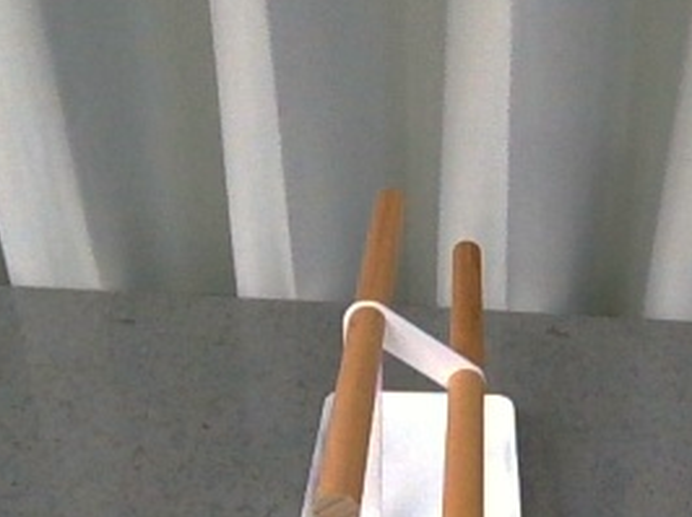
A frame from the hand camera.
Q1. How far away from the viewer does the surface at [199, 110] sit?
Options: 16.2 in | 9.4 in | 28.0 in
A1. 28.0 in

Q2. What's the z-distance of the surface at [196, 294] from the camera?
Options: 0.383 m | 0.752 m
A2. 0.752 m

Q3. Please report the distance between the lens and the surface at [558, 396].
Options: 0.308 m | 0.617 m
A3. 0.617 m

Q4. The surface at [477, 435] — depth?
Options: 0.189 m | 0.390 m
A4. 0.390 m

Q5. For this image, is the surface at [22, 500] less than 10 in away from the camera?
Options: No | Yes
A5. No

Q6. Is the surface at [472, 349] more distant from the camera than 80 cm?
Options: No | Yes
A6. No

